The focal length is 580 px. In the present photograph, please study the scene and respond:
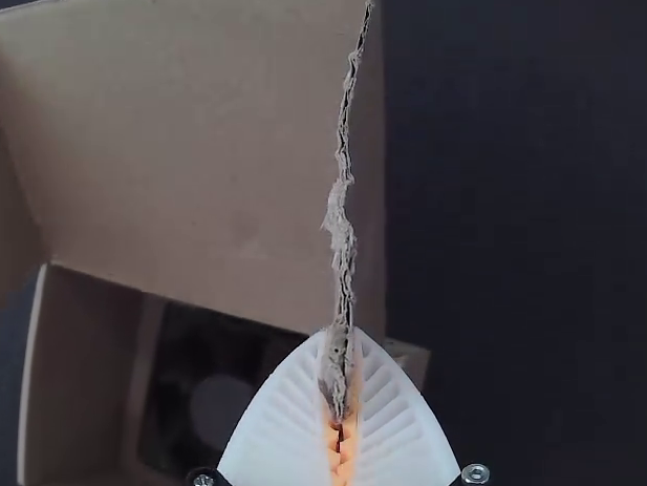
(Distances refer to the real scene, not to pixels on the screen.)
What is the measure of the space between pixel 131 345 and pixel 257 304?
5.70 inches

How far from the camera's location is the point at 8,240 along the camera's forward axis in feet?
0.727

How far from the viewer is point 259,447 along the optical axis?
0.111 meters

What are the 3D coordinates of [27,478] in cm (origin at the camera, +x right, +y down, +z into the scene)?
(-15.3, 12.0, 23.5)

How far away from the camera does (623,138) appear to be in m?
0.261

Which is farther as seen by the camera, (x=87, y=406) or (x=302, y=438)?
(x=87, y=406)

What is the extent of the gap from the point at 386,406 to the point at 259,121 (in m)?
0.102

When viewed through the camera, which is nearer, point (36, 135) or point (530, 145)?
point (36, 135)

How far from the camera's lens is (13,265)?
0.738ft

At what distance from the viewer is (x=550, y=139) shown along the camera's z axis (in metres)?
0.273

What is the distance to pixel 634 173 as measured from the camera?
25.7 centimetres

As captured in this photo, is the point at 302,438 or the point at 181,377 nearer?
the point at 302,438

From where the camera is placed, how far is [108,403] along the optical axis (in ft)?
0.987

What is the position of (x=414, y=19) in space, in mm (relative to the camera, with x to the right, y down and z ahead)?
(52, -129, 307)

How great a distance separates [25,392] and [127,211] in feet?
0.363

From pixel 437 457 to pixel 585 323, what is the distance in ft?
0.593

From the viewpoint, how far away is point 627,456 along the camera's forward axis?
9.20 inches
